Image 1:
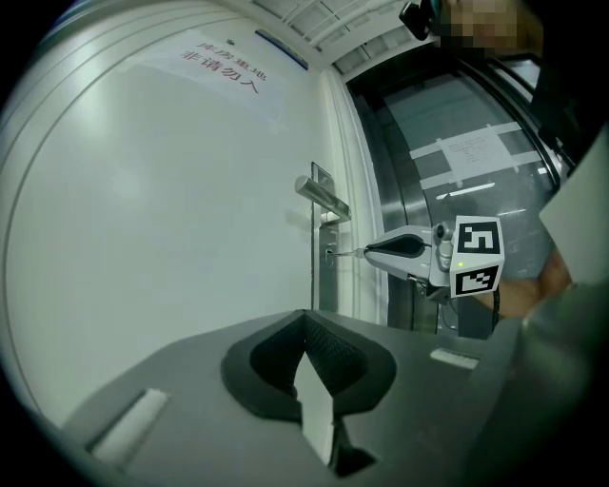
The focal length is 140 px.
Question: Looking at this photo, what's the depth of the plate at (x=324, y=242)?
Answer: 267 mm

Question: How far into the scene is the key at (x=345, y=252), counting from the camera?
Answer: 297 mm

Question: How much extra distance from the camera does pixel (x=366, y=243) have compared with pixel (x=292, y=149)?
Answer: 69 mm

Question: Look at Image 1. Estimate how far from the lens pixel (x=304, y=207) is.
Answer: 256 mm

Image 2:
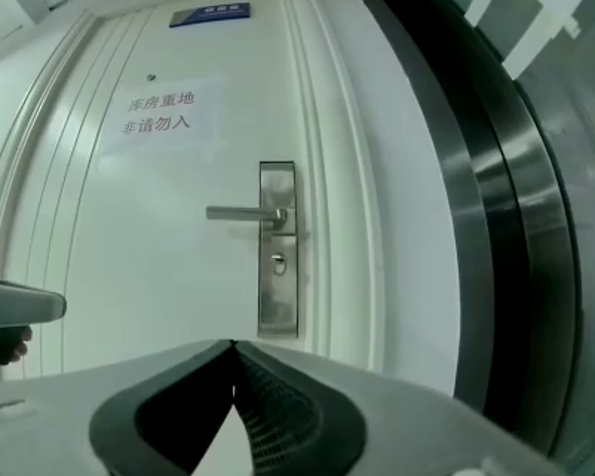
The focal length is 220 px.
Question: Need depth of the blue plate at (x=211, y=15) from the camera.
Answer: 525 mm

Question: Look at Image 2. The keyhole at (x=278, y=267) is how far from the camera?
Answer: 393 mm

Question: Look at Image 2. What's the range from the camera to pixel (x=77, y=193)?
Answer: 362 mm

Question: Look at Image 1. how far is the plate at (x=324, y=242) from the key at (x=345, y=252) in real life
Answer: 63 mm

